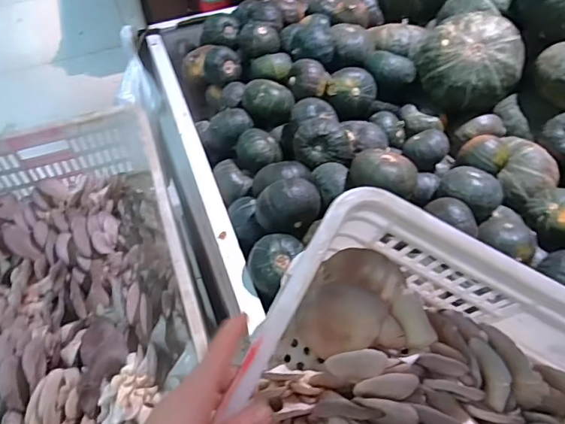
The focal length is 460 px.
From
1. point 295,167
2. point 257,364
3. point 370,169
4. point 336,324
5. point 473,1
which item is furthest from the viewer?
point 473,1

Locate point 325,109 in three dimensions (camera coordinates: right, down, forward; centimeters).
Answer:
(7.9, -19.0, 86.1)

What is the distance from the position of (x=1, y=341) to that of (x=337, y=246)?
1.637 ft

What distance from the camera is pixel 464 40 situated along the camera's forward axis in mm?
868

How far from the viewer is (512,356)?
49.2 centimetres

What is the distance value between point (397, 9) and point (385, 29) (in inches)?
5.65

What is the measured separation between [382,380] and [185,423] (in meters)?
0.208

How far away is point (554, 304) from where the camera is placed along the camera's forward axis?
0.451 m

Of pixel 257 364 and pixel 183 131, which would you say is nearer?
pixel 257 364

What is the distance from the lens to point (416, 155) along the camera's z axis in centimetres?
79.2

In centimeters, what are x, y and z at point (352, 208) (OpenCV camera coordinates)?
(6.6, -0.3, 44.2)

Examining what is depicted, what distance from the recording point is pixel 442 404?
1.658 ft

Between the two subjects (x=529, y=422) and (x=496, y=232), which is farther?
(x=496, y=232)

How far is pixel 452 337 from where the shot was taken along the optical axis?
502mm

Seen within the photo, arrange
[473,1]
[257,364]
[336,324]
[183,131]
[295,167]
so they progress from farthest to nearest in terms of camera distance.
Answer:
[473,1] > [183,131] > [295,167] > [336,324] > [257,364]

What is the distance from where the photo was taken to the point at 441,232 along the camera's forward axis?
445 millimetres

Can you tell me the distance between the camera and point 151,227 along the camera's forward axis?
2.679 ft

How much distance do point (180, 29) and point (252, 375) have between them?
3.139 feet

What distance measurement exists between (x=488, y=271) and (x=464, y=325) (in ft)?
0.310

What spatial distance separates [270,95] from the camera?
845 mm

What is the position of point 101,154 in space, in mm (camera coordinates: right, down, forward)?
(-372, -118, 924)

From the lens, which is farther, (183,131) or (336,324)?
(183,131)

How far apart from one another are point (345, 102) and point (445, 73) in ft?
0.630
